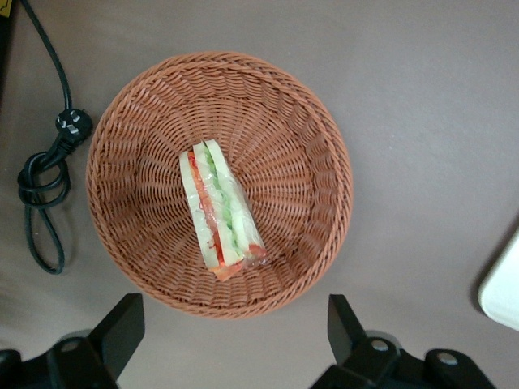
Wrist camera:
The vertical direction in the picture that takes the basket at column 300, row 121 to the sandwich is down.
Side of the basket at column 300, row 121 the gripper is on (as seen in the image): left
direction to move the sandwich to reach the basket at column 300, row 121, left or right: right
